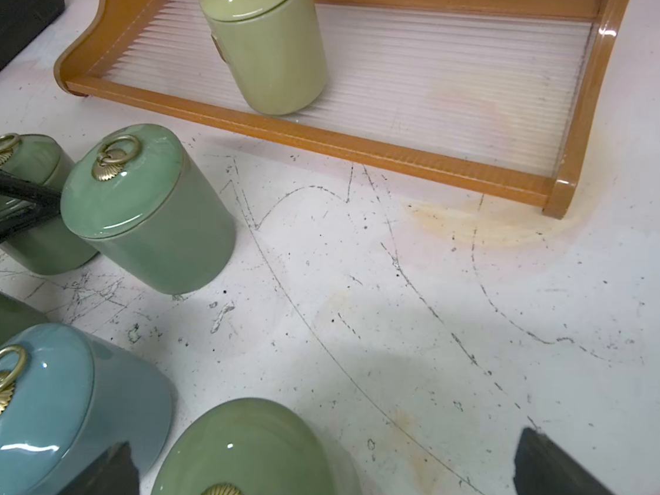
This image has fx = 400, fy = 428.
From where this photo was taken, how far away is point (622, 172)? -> 10.2 inches
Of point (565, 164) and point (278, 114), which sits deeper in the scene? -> Point (278, 114)
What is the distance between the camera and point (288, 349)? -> 10.0 inches
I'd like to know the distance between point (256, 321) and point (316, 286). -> 1.8 inches
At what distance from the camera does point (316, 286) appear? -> 10.6 inches
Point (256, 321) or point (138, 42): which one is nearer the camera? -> Point (256, 321)
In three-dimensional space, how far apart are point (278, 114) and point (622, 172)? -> 9.8 inches
